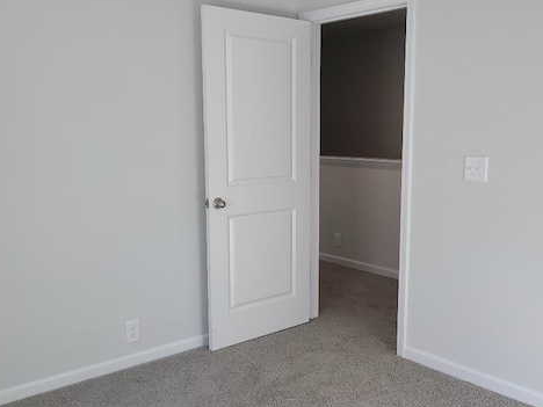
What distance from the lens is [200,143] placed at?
303 centimetres

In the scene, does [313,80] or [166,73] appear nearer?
[166,73]

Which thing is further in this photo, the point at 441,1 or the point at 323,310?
the point at 323,310

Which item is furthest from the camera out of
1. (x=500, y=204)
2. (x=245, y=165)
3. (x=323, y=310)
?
(x=323, y=310)

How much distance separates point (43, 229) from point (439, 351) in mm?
2148

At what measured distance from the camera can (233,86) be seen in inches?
117

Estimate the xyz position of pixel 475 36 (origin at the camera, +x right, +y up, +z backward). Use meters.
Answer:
(0.98, 0.81, -2.49)

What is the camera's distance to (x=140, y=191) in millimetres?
2839

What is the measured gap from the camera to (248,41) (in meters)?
2.99

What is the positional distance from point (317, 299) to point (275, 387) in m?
1.06

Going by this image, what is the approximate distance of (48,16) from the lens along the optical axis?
2458 millimetres

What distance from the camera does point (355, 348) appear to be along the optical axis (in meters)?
3.10

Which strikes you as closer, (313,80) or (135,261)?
(135,261)

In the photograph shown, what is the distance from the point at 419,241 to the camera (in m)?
2.84

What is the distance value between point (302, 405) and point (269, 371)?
15.1 inches

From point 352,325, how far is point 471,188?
1.35 m

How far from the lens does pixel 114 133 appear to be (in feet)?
8.90

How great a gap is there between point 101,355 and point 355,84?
4.54 m

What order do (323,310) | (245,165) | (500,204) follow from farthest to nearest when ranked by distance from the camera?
(323,310) > (245,165) > (500,204)

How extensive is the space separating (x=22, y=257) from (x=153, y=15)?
1.40 metres

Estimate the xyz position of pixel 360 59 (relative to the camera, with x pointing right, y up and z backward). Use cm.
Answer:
(105, 170, -612)

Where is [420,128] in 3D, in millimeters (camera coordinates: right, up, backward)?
(799, 404, -2766)

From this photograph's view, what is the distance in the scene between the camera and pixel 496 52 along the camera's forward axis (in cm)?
242
